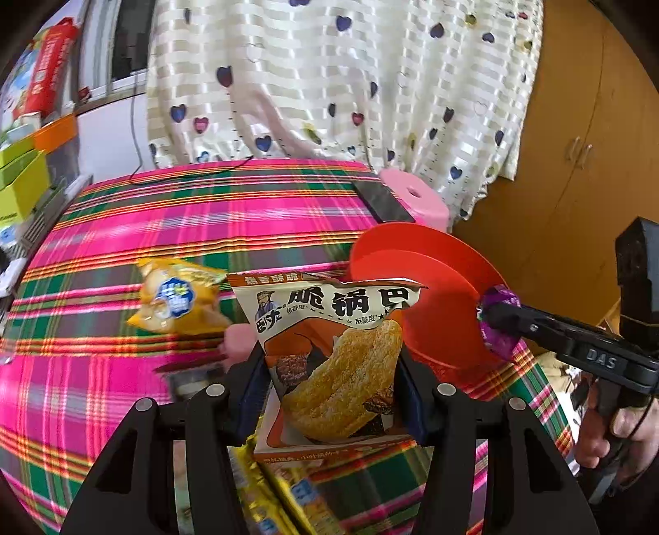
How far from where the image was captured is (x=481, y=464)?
156mm

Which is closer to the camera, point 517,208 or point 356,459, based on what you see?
point 356,459

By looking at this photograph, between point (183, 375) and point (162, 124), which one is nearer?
point (183, 375)

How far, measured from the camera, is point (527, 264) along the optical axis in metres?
0.745

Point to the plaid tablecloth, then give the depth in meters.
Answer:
(164, 230), 0.318 meters

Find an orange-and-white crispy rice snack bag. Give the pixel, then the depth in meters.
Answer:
(329,353), 0.092 meters

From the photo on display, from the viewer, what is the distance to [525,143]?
0.634m

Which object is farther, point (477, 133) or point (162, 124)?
point (477, 133)

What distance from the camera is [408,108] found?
63.7 centimetres

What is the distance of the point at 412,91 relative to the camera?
58.8cm

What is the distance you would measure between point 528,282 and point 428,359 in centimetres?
89.3

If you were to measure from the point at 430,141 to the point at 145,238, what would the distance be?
2.723 ft

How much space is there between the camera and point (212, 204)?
1.258 feet

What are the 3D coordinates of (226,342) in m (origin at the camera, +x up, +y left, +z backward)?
(-0.050, 0.078, -0.179)

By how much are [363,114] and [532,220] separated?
71.0 cm

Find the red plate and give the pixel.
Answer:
(428, 288)

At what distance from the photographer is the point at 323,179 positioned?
518 mm

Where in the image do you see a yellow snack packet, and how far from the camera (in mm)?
(177, 304), 187 mm

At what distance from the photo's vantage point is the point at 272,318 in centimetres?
9.9

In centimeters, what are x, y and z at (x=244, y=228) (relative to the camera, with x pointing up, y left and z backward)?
(7.0, 12.0, -34.9)

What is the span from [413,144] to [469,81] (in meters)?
0.332

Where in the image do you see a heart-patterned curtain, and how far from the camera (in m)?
[329,82], 0.527 m
